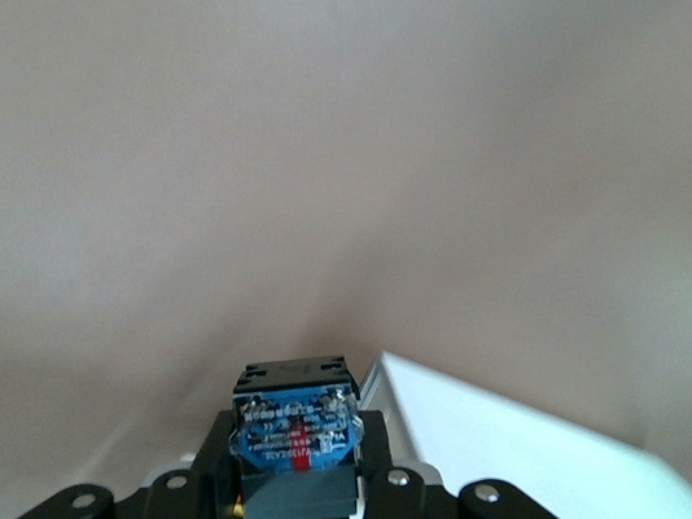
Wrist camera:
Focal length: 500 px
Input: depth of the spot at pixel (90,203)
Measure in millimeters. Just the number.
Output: 429
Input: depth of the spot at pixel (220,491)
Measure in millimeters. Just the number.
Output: 127
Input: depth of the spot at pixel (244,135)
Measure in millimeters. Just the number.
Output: 428
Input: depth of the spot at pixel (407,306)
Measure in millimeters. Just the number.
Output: 490
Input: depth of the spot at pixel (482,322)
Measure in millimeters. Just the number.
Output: 505
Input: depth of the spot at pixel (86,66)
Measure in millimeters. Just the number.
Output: 398
